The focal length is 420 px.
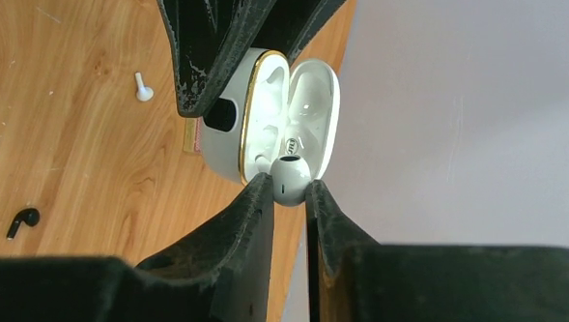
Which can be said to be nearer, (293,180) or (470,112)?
(293,180)

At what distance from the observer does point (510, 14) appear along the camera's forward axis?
625 mm

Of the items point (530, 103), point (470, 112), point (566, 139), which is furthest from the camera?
point (470, 112)

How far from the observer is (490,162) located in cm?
59.4

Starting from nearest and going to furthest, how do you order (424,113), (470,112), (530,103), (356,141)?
(530,103), (470,112), (424,113), (356,141)

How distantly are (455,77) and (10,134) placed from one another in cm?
60.1

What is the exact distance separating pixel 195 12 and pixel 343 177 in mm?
600

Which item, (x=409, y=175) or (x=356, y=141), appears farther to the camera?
(x=356, y=141)

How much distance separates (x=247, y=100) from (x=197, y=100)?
0.068 feet

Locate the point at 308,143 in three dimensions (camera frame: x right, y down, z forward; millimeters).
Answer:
(10, -7, 165)

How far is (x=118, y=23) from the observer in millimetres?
437

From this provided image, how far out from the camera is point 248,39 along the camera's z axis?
0.14 meters

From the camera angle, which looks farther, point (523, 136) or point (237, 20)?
point (523, 136)

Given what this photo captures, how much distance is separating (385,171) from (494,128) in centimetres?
18.0

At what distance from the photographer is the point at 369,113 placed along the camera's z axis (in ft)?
2.40

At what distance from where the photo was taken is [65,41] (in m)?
0.40

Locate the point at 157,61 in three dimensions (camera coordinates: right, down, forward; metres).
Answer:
(-0.145, -0.115, 0.480)

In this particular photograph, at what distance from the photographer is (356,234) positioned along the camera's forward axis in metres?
0.10

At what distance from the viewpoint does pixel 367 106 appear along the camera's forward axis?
73.6 cm

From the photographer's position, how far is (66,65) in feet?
1.33

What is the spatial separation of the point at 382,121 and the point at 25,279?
2.324 feet

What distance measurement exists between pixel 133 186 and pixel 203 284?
45.2 cm

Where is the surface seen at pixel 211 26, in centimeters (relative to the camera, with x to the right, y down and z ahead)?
(-2.6, -4.8, 14.7)
